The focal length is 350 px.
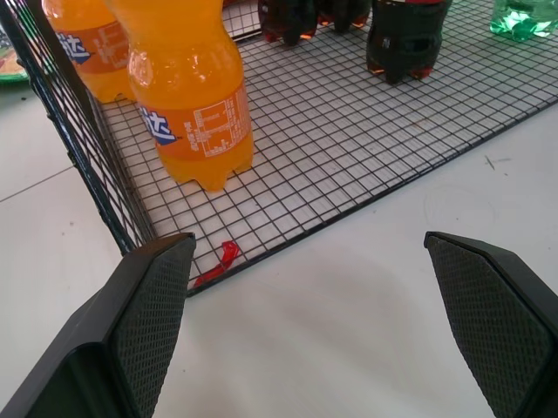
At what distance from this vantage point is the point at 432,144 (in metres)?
0.240

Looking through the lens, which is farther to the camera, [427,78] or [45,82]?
[427,78]

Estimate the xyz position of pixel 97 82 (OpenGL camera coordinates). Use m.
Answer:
(-0.153, 0.109, -0.289)

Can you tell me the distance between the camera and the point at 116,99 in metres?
0.308

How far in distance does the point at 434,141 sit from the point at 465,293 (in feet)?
0.602

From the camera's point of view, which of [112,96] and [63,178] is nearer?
[63,178]

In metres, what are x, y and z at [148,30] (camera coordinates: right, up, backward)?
(-0.059, 0.082, -0.154)

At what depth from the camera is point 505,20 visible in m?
0.324

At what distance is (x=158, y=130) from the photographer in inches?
7.54

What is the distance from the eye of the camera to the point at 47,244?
0.693 ft

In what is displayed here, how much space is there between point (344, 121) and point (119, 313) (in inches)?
9.23

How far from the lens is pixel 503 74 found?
0.294 metres

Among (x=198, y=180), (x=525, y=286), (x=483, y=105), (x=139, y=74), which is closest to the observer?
(x=525, y=286)

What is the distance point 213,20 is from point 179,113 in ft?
0.158

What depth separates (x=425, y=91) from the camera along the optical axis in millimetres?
284

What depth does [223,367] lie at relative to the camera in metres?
0.152

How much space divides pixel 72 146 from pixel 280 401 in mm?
123

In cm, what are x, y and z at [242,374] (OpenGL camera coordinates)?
(-1.5, -7.1, -14.9)

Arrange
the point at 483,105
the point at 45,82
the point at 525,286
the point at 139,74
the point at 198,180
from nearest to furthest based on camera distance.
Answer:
the point at 525,286 < the point at 45,82 < the point at 139,74 < the point at 198,180 < the point at 483,105

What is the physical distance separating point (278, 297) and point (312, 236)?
0.042 m

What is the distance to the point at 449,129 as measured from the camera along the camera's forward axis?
250 millimetres

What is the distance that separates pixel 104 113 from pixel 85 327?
11.20 inches

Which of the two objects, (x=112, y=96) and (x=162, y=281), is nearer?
(x=162, y=281)
